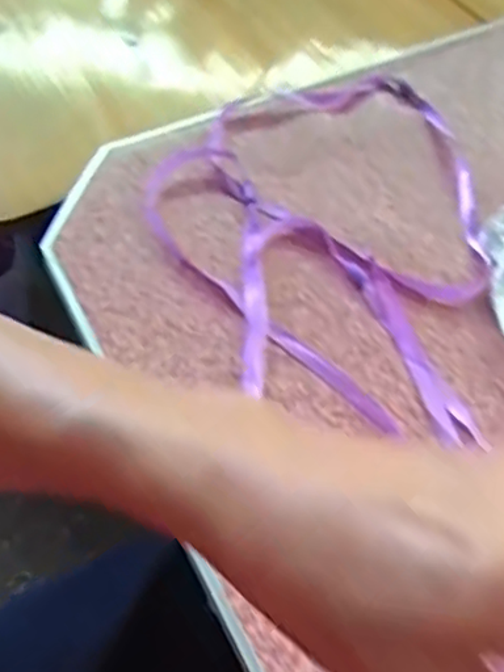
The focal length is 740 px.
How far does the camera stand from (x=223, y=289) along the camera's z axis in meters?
0.431

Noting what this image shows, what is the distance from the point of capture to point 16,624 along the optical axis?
1.656ft

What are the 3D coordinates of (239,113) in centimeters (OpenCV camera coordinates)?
(-0.9, -15.5, 50.5)

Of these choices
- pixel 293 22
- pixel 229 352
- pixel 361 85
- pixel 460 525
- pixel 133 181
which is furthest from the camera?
pixel 293 22

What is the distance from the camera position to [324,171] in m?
0.490

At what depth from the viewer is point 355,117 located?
1.708 feet

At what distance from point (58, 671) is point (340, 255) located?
0.312 metres

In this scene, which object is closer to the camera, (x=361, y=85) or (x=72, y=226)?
(x=72, y=226)

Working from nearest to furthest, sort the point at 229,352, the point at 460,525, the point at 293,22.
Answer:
the point at 460,525, the point at 229,352, the point at 293,22

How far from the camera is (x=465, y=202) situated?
477 mm

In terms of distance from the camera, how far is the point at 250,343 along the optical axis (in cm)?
41.4

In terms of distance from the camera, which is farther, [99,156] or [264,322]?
[99,156]

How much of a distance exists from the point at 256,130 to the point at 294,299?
137 millimetres

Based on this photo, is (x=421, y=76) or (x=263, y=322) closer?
(x=263, y=322)

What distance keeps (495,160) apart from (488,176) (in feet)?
0.063

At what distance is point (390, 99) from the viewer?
0.530 m

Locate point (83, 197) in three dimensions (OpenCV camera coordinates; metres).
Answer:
(-0.106, -0.088, 0.459)

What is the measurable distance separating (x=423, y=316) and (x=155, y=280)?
0.509 feet

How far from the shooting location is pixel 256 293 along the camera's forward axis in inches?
16.96

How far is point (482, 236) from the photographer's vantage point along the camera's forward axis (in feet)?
1.503

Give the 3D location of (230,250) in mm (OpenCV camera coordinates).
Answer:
(-13, -52, 447)

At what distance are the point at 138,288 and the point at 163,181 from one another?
0.083m

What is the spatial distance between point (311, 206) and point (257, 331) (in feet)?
0.342
